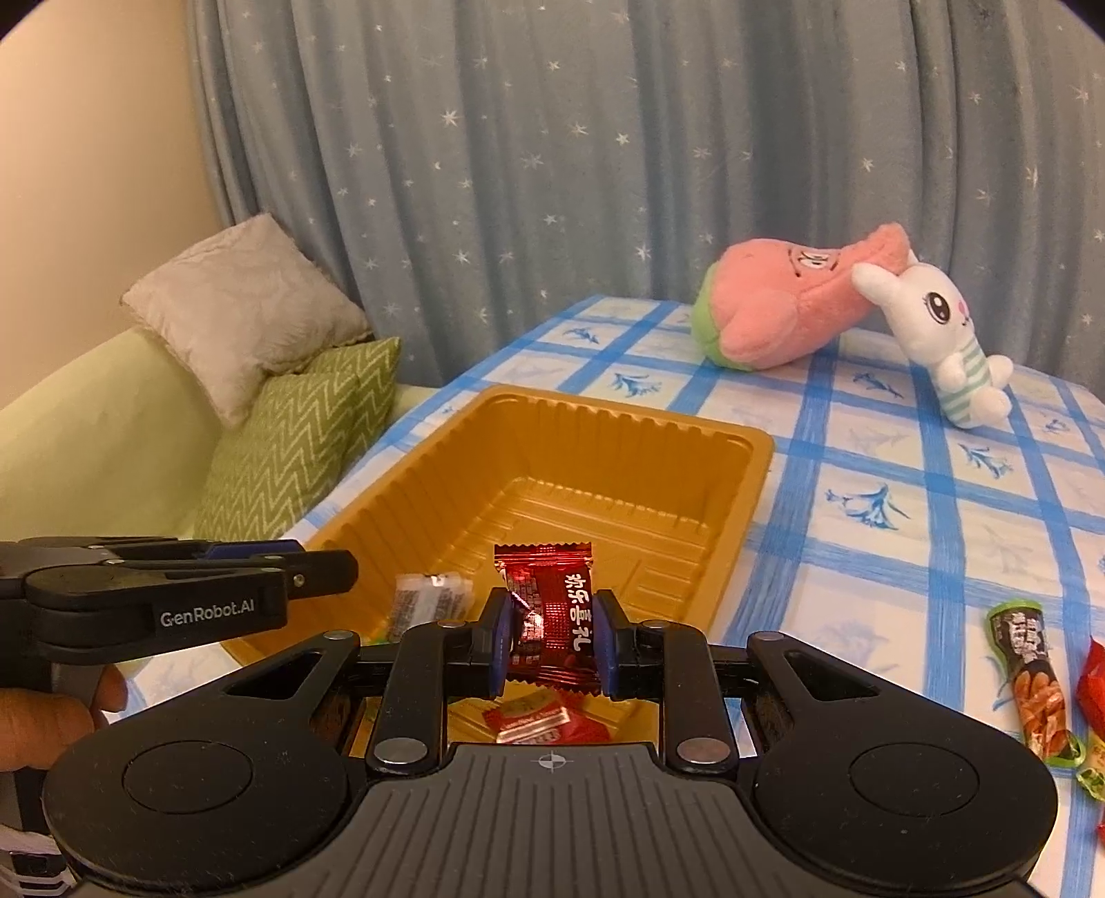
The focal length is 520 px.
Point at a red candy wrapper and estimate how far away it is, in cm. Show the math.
Position in the image: (546, 578)
Edge pixels: (542, 544), (550, 684)
Size in pixels = √((550 − 542)² + (684 − 544)²) = 140 px
Actual size ≈ 3.9 cm
Depth = focal length × actual size / size in pixels = 520 × 3.9 / 140 = 14.5 cm
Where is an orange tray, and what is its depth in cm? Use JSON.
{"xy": [661, 490], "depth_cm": 34.8}
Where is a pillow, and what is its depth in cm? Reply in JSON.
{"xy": [239, 307], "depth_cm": 87.5}
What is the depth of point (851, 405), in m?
0.436
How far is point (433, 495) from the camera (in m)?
0.339
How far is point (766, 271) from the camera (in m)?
0.438
